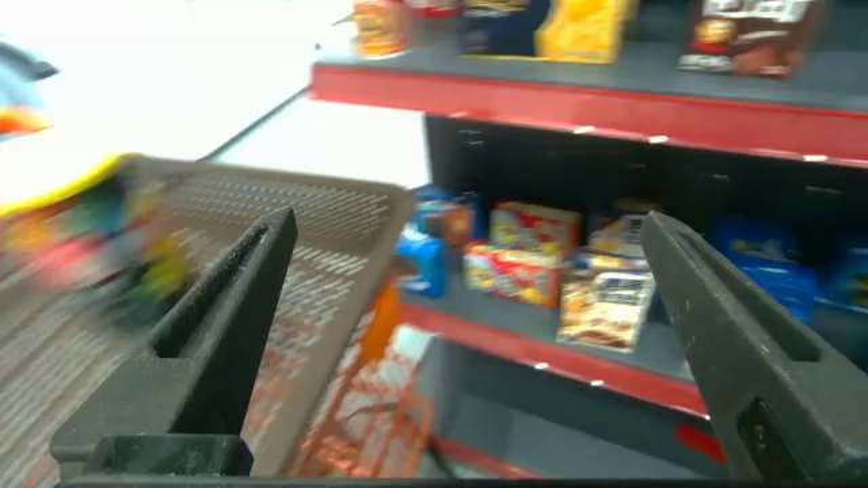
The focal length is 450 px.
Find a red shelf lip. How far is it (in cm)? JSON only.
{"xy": [806, 134], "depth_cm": 35.1}
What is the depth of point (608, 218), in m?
0.636
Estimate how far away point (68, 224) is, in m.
0.229
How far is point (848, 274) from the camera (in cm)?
57.6
